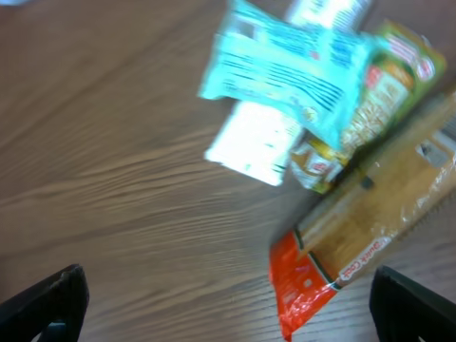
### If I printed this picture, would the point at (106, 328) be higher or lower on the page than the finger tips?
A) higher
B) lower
B

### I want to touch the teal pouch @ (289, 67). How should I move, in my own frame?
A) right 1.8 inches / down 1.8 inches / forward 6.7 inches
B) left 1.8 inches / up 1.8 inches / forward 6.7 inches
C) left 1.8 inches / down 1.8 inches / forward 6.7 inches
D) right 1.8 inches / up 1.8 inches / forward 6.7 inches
D

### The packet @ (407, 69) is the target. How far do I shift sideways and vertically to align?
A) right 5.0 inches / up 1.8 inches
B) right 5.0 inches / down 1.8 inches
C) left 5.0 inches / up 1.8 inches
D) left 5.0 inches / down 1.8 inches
A

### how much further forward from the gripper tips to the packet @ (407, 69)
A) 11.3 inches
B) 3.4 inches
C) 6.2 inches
C

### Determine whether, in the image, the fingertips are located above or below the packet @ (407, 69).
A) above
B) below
B

